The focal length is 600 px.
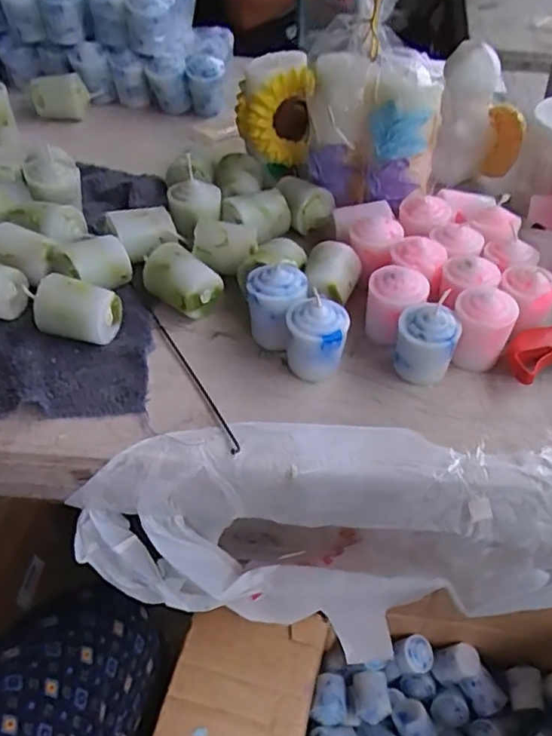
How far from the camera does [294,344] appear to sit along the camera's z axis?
1.192ft

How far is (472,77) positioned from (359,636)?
0.451 m

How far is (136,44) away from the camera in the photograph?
61.7 centimetres

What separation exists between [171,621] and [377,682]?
22.2 centimetres

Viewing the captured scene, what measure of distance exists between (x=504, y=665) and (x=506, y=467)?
1.314 ft

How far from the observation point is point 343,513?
0.343 meters

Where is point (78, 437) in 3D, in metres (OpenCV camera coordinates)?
(-0.114, 0.042, 0.354)

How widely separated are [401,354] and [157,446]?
15.6cm

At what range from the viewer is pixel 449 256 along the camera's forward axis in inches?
16.21

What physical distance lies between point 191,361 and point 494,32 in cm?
69.1

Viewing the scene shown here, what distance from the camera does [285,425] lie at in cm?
35.3

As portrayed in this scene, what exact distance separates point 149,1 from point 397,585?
55.2 cm

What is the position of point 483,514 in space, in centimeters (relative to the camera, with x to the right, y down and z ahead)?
(12.1, 8.6, 33.1)

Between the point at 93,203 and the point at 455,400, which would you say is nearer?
the point at 455,400

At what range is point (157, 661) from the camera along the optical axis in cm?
52.6

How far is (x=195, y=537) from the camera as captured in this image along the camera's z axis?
15.55 inches

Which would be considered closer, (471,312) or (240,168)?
(471,312)

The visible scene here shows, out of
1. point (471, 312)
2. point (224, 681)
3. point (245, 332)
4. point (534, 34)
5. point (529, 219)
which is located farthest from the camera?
point (534, 34)

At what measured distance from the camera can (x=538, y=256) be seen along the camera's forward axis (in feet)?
1.367

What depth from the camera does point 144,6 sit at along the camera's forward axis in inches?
23.63

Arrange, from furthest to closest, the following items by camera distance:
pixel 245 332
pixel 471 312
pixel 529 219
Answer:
1. pixel 529 219
2. pixel 245 332
3. pixel 471 312

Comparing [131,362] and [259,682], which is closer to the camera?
[131,362]

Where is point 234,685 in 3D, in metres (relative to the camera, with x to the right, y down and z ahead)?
(-0.038, 0.287, 0.510)
